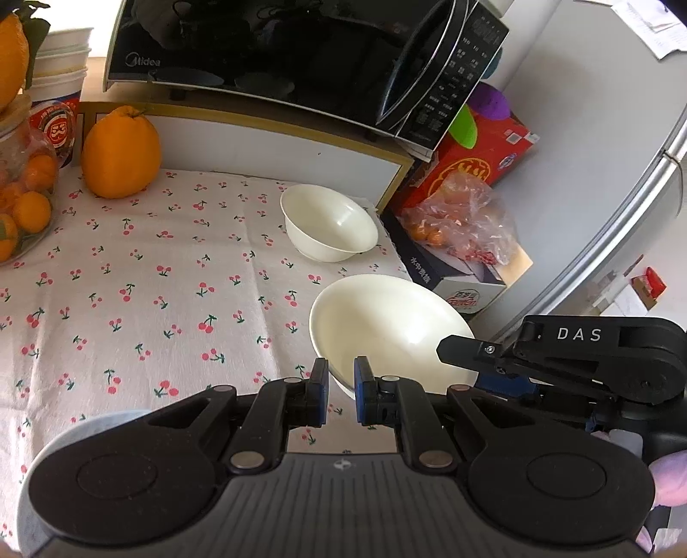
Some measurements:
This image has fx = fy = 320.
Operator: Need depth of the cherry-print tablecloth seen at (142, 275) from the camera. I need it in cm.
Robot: 23.1cm
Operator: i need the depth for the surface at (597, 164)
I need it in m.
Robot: 0.487m
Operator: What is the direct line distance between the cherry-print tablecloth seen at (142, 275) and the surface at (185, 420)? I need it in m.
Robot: 0.204m
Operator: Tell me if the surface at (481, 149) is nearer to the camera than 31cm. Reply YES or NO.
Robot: NO
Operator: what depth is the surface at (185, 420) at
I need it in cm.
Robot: 7.6cm
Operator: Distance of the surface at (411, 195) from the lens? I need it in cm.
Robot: 65.9cm
